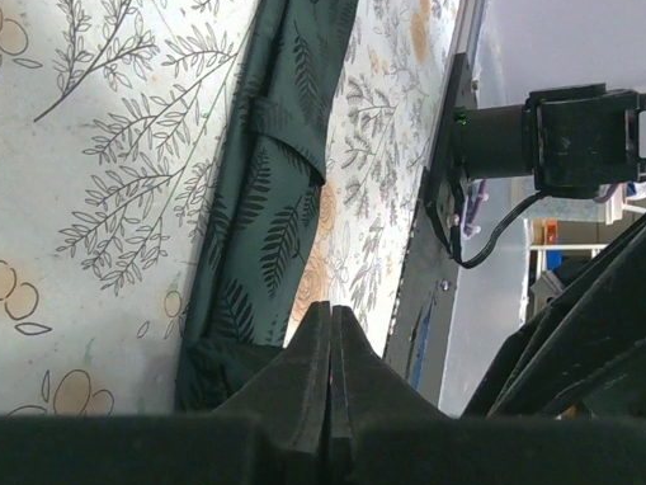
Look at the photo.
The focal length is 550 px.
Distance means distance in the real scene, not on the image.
<question>Report the point-to-point distance between point (x=71, y=71) and point (x=156, y=361). A rough figure will do.</question>
<answer>0.09m</answer>
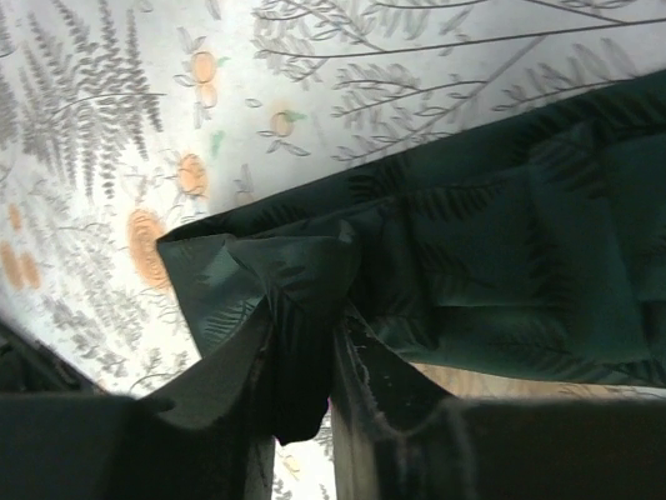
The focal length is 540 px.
<question>Report the point-to-point distance between point (x=85, y=101) and point (x=636, y=334). A rough figure will do.</question>
<answer>0.25m</answer>
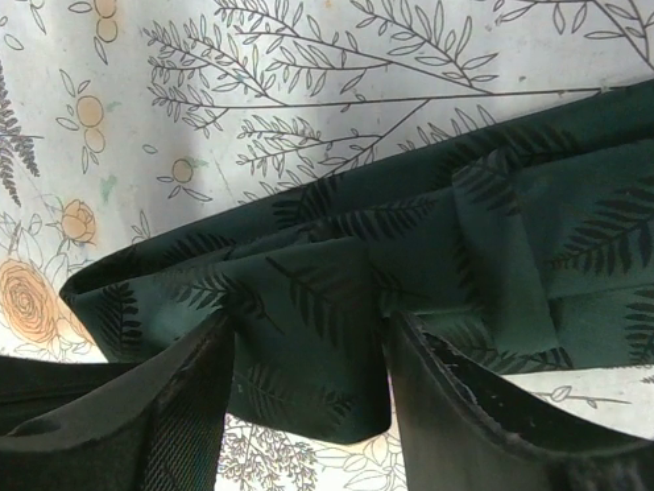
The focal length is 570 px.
<question>Report the point-to-point distance between point (x=368, y=108) and point (x=354, y=229). A rough figure will do.</question>
<answer>0.03m</answer>
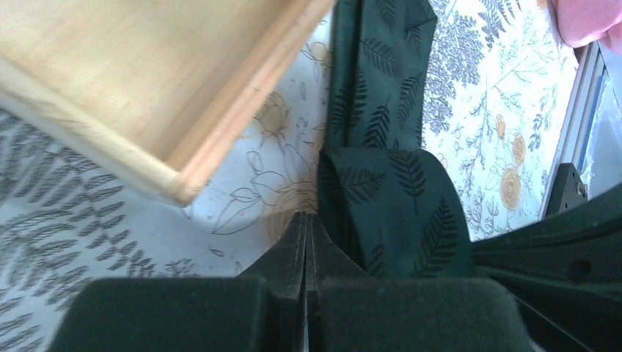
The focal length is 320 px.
<question>Report the point-to-point distance between point (x=101, y=31) and point (x=551, y=228). A rough figure will do.</question>
<answer>0.18m</answer>
